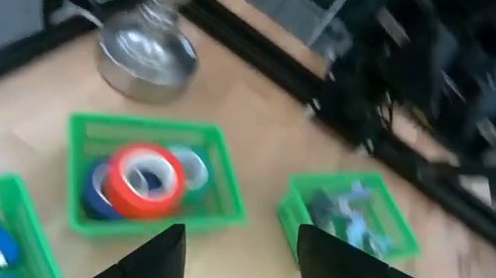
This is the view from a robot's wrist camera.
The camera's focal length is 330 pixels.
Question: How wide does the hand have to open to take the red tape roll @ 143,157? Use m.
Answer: 0.061

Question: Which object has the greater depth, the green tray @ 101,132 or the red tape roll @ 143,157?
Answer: green tray

